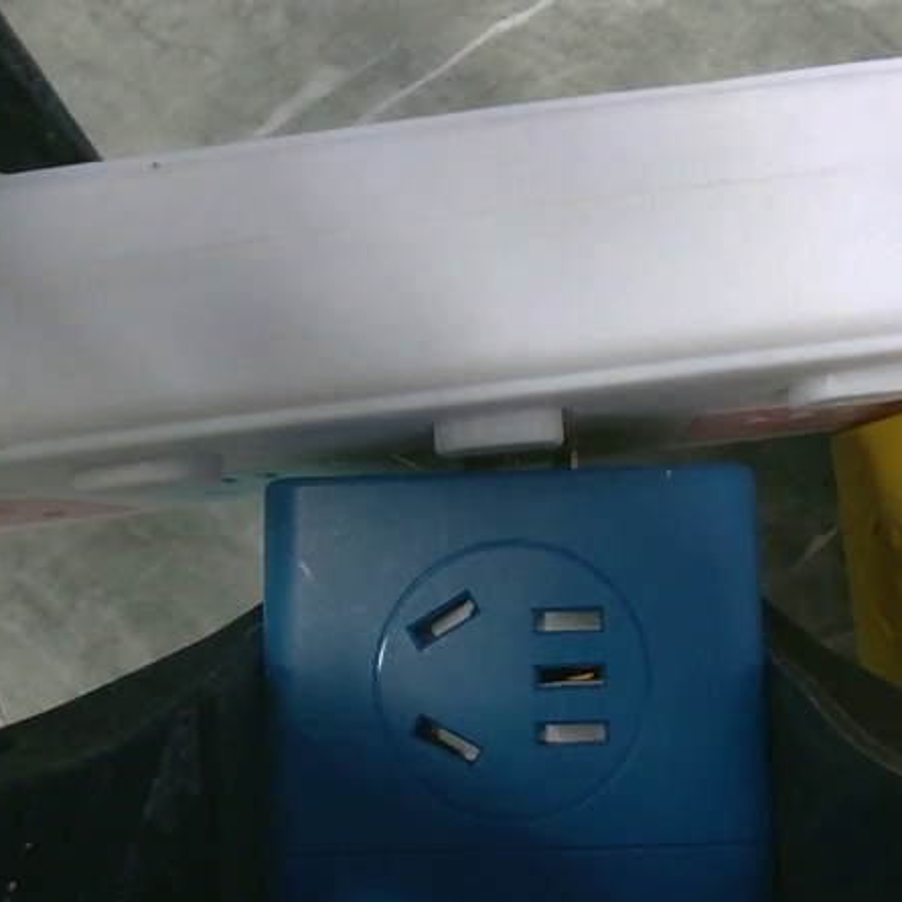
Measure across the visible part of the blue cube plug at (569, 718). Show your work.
True size ≈ 5.6 cm
Opposite edges: (268, 718), (763, 718)
Apparent size = 763 - 268 = 495 px
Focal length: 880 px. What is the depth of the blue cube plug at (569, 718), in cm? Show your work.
Distance from the camera = focal length × true size / apparent size = 880 × 5.6 / 495 = 10.0 cm
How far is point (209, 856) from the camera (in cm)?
9.0
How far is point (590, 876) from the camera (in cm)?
9.6
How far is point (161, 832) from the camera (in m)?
0.080
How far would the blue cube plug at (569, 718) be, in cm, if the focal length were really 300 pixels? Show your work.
Distance from the camera = focal length × true size / apparent size = 300 × 5.6 / 495 = 3.4 cm
